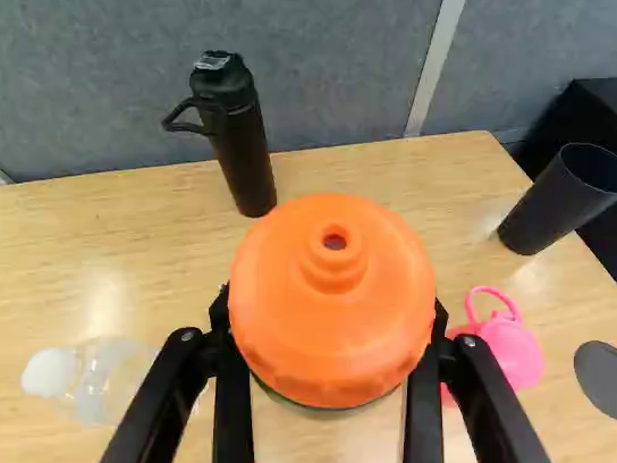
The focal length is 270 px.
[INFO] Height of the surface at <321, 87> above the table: 11.9 cm
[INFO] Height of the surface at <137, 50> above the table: 20.5 cm
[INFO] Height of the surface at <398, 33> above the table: 20.4 cm
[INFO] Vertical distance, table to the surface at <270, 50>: 18.9 cm
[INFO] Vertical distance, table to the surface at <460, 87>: 9.3 cm
